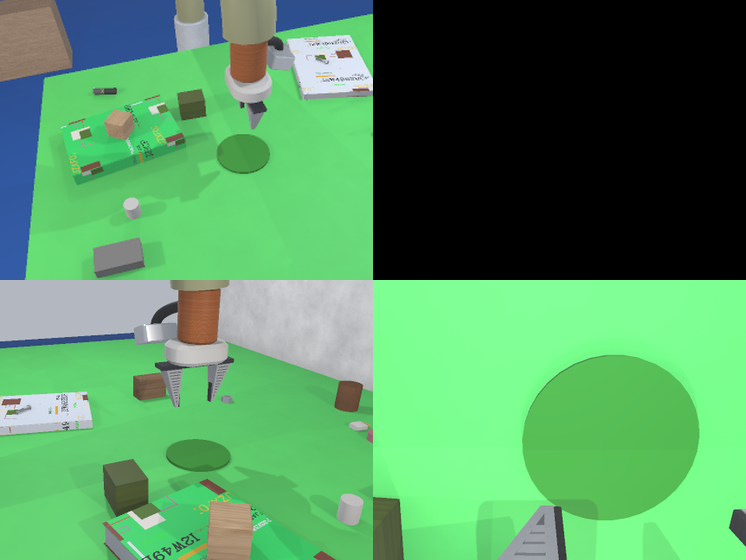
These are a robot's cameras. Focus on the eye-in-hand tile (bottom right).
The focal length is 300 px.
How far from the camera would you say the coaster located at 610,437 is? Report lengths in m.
I'd say 0.16 m.

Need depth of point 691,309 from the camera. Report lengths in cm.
Close to 15 cm.

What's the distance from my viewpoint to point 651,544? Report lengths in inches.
7 in.

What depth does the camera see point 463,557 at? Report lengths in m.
Somewhere near 0.18 m.

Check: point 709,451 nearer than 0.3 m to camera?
yes

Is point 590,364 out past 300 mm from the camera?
no

